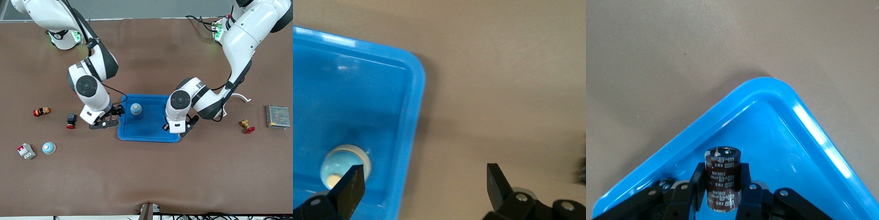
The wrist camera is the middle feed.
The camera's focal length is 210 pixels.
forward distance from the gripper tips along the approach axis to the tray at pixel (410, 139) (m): 0.102
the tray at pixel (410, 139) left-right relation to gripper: left
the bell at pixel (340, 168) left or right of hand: left
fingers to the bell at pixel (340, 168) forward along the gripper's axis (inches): 3.9
